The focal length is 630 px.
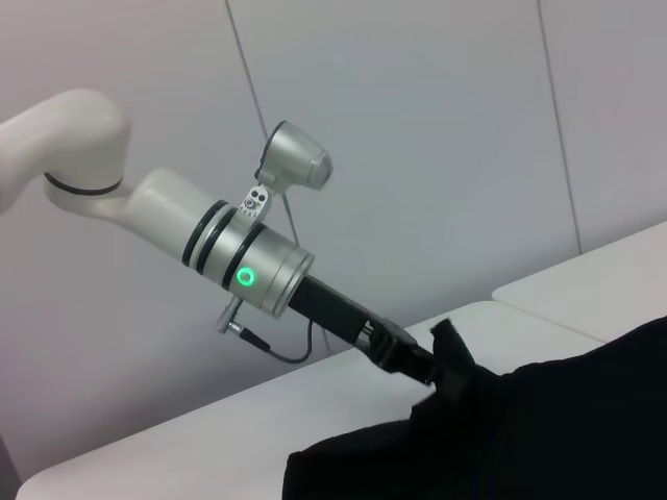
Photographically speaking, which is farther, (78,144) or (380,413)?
(380,413)

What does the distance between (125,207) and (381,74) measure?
419mm

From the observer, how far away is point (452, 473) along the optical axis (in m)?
0.459

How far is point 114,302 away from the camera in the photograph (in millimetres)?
738

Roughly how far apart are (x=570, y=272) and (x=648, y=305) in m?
0.156

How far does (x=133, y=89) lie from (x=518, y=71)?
0.477 m

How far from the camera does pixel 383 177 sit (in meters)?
0.803

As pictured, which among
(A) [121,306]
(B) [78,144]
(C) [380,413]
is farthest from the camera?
(A) [121,306]

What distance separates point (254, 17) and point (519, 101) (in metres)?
0.358

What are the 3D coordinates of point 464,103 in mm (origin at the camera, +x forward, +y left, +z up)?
(813, -160, 190)

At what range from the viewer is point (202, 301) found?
0.770 m

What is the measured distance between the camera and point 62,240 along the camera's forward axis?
2.324 feet

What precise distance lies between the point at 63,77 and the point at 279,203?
27.1cm

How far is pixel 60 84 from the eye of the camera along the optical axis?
67.8 cm

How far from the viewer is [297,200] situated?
0.779 m

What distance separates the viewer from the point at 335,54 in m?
0.752

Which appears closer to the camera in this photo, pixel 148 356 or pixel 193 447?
pixel 193 447

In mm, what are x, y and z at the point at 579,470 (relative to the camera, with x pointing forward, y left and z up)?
(431, -162, -148)

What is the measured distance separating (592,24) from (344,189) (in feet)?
1.300

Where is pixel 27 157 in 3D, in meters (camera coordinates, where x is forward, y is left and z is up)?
(0.408, 0.200, 0.060)

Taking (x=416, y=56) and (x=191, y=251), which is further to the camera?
(x=416, y=56)

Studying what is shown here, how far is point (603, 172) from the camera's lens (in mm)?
893

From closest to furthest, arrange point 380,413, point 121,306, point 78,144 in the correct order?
1. point 78,144
2. point 380,413
3. point 121,306
